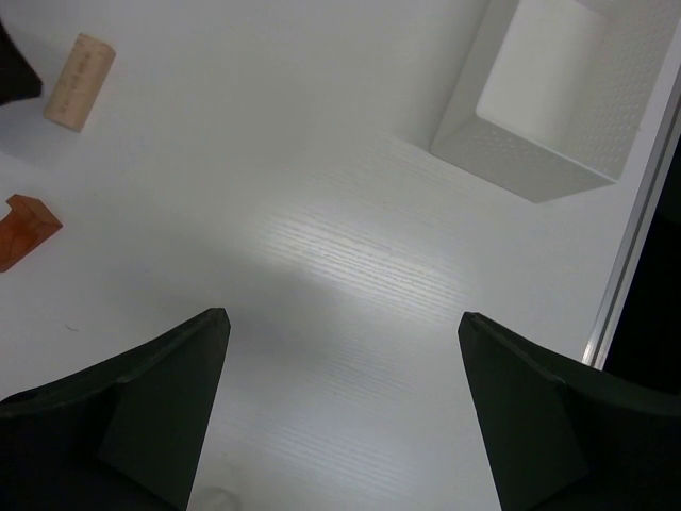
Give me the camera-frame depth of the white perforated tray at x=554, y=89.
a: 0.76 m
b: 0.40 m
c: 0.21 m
b
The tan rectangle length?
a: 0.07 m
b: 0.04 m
a
